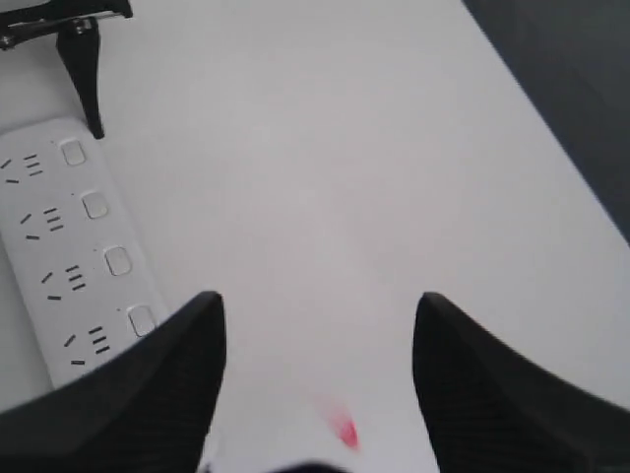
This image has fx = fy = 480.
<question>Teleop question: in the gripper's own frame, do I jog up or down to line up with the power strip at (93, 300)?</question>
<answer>down</answer>
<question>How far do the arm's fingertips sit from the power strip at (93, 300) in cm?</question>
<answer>about 22.3 cm</answer>
